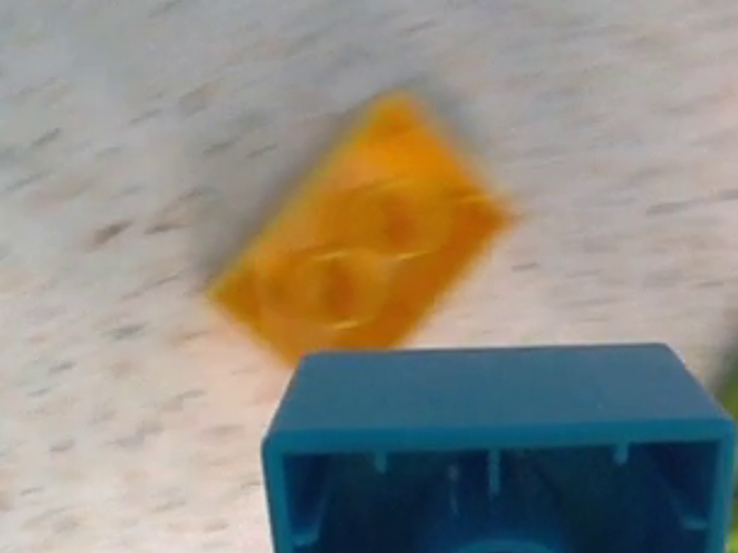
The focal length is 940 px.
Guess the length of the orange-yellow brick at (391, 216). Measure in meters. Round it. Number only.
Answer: 0.05
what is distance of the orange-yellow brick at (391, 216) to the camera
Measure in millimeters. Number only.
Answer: 162
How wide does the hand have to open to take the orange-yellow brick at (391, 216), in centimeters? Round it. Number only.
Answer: 3
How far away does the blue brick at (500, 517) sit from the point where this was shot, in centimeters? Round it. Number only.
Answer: 7
